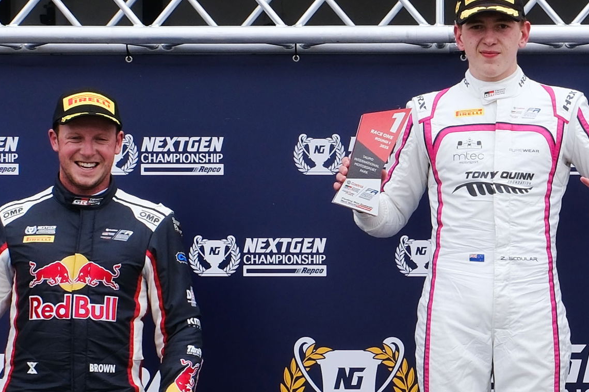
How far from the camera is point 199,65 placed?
23.5 ft

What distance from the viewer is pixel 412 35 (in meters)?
6.57

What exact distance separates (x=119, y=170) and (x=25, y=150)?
0.40 metres

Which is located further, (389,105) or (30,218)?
(389,105)

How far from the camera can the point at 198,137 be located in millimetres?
7181

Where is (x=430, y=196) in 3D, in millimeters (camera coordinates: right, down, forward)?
(464, 2, 5928)

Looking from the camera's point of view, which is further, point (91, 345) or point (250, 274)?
point (250, 274)

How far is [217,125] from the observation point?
7.18 m

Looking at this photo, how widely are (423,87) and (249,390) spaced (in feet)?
4.71

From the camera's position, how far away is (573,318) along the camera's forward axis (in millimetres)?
7098

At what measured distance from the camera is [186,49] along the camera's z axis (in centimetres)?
696

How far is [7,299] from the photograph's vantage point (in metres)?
5.71

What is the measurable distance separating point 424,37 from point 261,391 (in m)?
1.64

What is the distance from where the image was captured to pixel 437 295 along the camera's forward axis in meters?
5.55

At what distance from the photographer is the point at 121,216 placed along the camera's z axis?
5.59 meters

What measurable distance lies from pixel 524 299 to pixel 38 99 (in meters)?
2.62

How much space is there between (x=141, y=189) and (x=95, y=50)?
1.99 feet

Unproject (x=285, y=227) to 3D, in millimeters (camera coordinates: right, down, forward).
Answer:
(-37, 131, 7144)

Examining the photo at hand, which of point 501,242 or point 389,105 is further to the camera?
point 389,105

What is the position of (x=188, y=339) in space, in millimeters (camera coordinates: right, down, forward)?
(-328, 445, 5384)

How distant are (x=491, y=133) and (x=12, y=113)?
7.77ft
